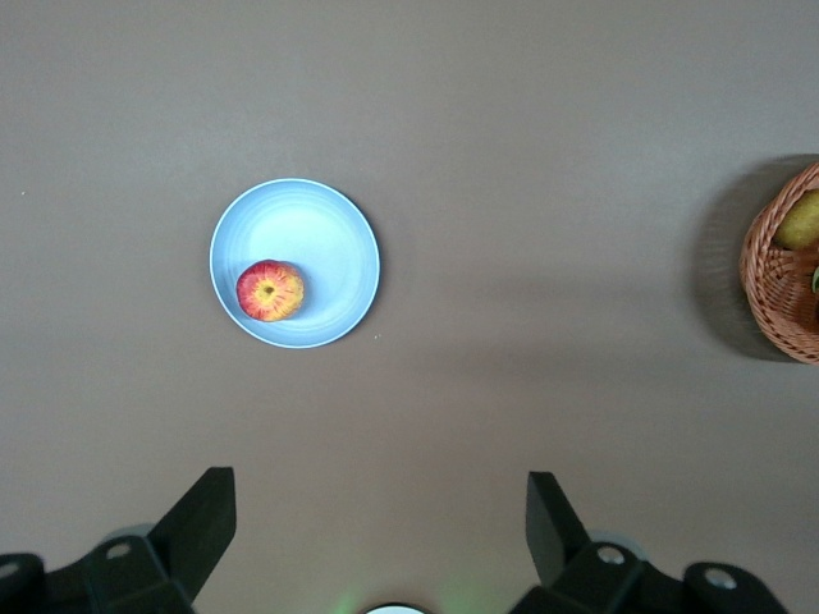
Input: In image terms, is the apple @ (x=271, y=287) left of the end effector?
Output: yes
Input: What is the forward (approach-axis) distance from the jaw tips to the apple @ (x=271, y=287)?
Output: Still 0.389 meters.
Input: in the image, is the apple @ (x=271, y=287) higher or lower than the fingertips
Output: In the image, the apple @ (x=271, y=287) appears higher than the fingertips.
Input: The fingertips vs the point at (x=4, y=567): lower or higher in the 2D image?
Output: In the 2D image, the fingertips appear higher than the point at (x=4, y=567).
